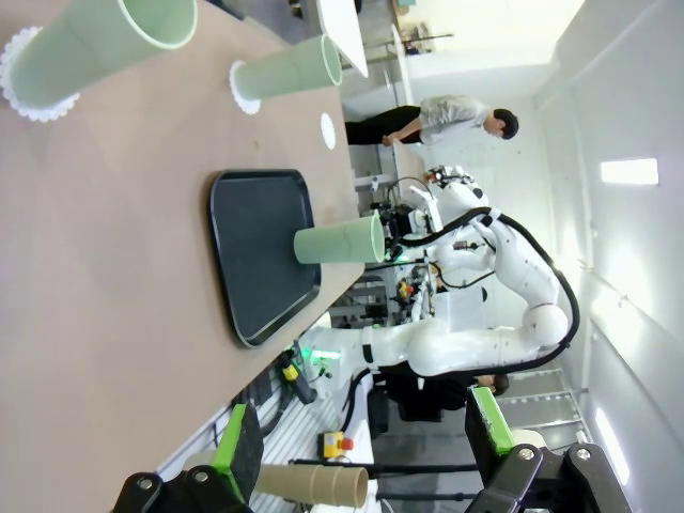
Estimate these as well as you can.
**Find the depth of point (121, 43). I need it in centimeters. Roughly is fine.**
19 centimeters

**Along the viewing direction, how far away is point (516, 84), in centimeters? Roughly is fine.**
385 centimeters

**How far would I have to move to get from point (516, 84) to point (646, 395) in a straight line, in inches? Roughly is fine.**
139 inches

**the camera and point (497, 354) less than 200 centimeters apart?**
yes

